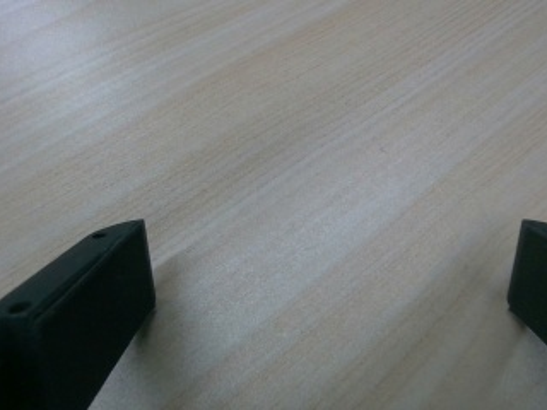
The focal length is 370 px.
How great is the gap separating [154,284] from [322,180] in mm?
58

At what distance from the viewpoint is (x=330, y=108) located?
0.427ft

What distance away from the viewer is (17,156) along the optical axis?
127mm

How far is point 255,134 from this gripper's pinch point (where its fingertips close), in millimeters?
42

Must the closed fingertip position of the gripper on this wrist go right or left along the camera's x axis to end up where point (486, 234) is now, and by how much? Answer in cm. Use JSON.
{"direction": "right", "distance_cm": 4.5}

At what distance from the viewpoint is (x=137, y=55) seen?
14.6 centimetres

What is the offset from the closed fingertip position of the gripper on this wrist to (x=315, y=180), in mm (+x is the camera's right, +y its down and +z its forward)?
(-5, -15, 5)

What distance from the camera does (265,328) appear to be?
0.320ft

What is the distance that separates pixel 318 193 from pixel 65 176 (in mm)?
80

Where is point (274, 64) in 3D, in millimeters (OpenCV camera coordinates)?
(1, -54, 141)

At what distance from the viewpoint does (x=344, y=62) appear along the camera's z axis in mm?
140

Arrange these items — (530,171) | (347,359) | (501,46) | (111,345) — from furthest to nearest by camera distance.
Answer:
(501,46), (530,171), (347,359), (111,345)

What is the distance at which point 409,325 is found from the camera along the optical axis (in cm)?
9.6

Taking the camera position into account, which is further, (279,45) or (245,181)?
(279,45)

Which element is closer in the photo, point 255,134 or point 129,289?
point 129,289

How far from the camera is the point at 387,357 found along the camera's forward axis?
0.09m

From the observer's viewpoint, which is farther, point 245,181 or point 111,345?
point 245,181

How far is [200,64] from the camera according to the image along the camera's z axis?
143 mm

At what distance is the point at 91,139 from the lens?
128 millimetres

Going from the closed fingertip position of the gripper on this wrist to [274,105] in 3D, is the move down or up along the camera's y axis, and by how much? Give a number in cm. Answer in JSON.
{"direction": "up", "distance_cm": 4.3}

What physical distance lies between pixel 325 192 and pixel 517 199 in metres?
0.06

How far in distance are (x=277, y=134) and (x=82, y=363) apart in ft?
0.28

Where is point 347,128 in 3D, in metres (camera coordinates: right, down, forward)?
(0.026, -0.026, 0.126)

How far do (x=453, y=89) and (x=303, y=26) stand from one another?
0.07m

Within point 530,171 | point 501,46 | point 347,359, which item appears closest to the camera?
point 347,359

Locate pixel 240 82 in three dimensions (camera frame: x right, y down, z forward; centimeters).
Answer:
(-1.2, -4.5, 13.7)
